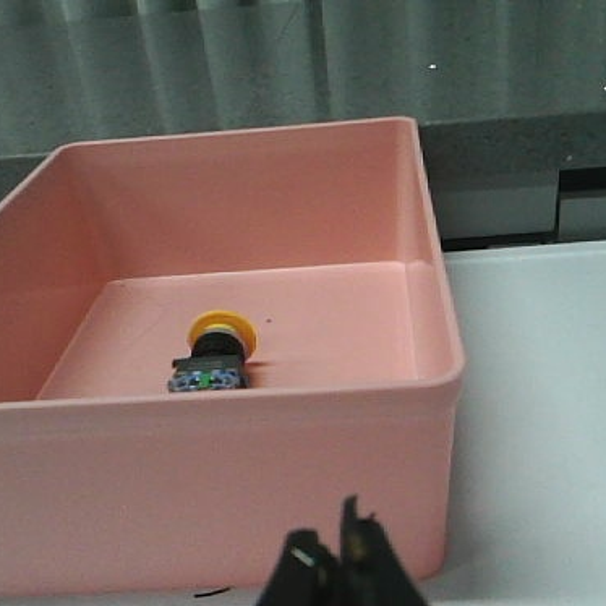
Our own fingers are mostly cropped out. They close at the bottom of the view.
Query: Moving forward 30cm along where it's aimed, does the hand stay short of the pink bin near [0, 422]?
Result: no
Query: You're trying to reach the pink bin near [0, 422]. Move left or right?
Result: left
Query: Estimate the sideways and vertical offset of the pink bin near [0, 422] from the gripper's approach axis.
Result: 11.4cm to the left / 4.2cm down
